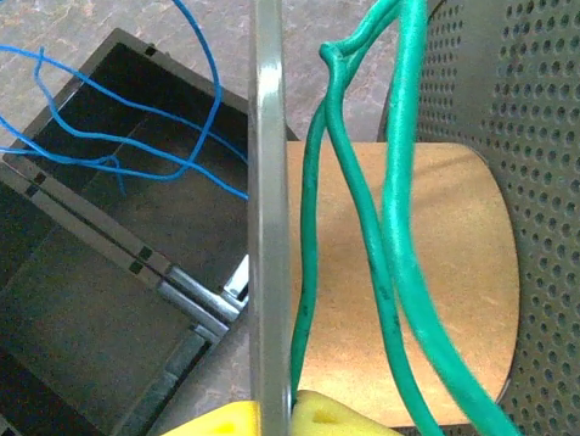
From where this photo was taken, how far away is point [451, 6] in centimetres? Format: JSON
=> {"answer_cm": 14.8}
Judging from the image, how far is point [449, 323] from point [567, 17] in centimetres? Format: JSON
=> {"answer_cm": 6.9}
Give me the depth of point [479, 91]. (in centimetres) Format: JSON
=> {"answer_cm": 13.2}
